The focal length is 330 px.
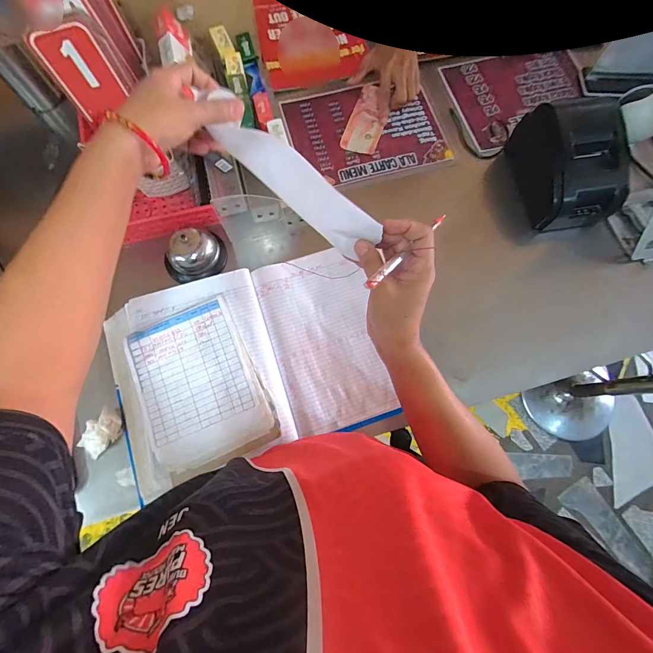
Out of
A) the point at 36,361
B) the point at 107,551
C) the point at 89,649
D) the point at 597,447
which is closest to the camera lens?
the point at 89,649

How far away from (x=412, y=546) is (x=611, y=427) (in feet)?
5.219

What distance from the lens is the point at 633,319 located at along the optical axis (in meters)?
0.556

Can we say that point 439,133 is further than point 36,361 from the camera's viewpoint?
Yes

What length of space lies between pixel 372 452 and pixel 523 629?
0.485 feet

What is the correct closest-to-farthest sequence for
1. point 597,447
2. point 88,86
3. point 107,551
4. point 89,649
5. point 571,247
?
1. point 89,649
2. point 107,551
3. point 88,86
4. point 571,247
5. point 597,447

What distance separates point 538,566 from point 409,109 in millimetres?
711

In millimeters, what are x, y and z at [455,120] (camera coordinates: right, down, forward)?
(246, -392, 633)

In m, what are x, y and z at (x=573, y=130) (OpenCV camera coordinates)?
(0.381, -0.302, 0.513)

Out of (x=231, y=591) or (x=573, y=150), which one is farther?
(x=573, y=150)

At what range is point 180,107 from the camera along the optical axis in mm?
304

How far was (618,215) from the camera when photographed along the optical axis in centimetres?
59.1

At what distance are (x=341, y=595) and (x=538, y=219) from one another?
60.1 cm

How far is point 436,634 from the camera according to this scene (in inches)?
6.05

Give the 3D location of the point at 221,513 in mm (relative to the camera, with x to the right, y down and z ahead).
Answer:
(-78, 138, 246)

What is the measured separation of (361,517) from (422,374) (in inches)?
6.28

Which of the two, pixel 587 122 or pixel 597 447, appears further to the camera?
pixel 597 447

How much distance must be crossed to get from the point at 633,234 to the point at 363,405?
0.537 metres

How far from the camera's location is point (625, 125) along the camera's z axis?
0.528m

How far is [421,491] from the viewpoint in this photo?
242 millimetres

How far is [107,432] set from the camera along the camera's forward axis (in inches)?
17.78

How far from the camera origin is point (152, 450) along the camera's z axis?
0.430 m

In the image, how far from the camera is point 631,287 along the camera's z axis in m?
0.557
